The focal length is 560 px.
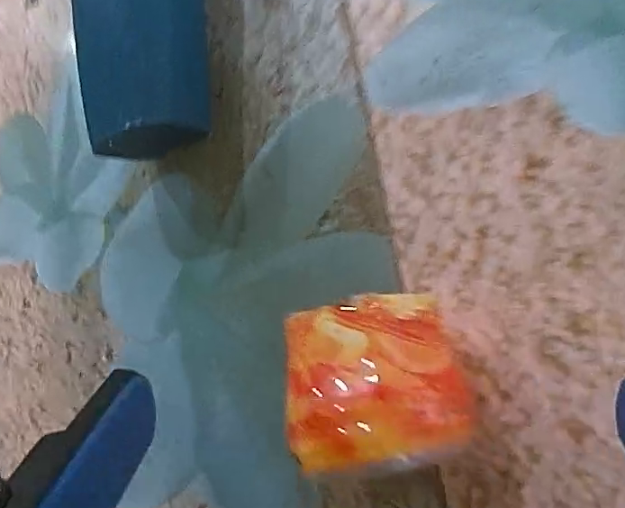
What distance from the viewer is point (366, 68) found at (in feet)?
0.729

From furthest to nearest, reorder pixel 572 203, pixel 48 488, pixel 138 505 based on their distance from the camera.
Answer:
1. pixel 138 505
2. pixel 572 203
3. pixel 48 488

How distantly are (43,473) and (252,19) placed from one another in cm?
22.5

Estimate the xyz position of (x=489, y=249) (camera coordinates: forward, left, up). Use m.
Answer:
(0.197, -0.065, 0.001)

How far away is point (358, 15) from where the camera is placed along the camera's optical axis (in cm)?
22.5

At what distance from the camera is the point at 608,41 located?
0.180m

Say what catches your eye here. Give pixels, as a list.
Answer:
- orange packet (379, 397)

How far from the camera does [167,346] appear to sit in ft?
0.851

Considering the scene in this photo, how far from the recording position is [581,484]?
17.6 centimetres

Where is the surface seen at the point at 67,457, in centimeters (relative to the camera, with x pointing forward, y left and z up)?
(8.6, 4.3, -3.6)

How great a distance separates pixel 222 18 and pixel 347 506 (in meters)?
0.233

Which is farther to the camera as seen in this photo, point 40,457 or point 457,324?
point 457,324

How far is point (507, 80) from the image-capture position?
0.197 meters

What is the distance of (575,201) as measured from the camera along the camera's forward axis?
0.603ft

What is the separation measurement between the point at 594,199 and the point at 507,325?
56 millimetres

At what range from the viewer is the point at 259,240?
24.0 cm

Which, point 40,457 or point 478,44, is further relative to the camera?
point 478,44

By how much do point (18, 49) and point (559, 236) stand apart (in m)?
0.368
